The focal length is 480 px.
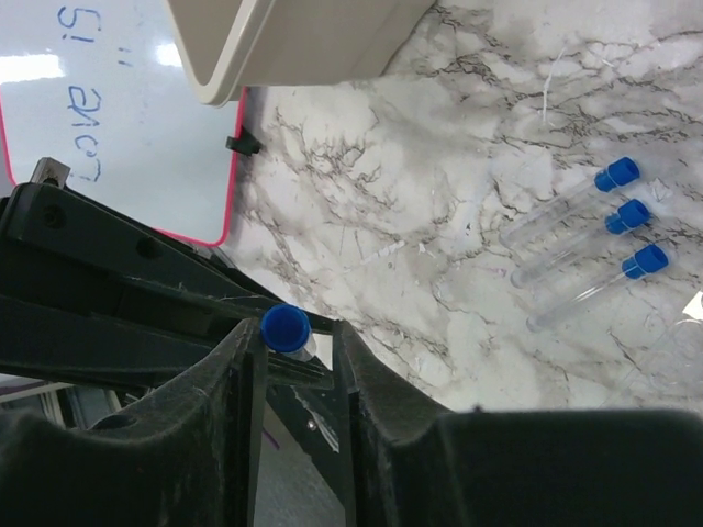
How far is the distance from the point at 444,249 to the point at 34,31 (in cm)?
48.8

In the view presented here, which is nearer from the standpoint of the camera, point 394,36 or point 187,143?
point 394,36

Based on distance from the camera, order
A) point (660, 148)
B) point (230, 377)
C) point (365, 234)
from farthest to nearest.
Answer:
point (365, 234), point (660, 148), point (230, 377)

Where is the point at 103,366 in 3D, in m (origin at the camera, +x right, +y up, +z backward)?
(-0.086, -0.035, -0.158)

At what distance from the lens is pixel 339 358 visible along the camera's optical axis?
0.110m

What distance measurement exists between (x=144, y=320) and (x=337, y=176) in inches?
11.21

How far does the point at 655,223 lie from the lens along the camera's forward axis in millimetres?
246

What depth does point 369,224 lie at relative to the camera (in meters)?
0.410

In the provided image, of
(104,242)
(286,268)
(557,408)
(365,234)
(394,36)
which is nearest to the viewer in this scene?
(104,242)

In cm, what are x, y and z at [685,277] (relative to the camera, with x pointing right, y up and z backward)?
(16.0, -0.7, -23.9)

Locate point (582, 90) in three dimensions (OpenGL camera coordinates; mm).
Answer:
(123, 93, -264)

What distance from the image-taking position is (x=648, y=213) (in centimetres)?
24.6

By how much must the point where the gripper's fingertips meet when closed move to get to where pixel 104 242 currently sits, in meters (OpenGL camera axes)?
(-0.071, 0.027, -0.014)

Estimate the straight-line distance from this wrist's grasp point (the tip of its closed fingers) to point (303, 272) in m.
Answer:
0.355

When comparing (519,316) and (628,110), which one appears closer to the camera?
(628,110)

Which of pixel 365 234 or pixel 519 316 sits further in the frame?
pixel 365 234

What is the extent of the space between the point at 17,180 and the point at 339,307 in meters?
0.464

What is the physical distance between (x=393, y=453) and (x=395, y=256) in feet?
1.141

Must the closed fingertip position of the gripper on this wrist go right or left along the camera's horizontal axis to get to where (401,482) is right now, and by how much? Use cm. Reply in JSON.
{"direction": "right", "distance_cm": 2.1}

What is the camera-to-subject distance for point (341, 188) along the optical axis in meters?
0.434

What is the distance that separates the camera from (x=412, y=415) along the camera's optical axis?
7.4 centimetres

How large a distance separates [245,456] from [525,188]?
25.2cm

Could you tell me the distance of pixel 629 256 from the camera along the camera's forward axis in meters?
0.254

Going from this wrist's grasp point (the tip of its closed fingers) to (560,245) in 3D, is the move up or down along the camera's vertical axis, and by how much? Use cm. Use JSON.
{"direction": "up", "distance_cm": 3.0}

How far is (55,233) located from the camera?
15.3cm

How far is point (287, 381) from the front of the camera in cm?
17.7

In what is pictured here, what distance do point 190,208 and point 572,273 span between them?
1.476 feet
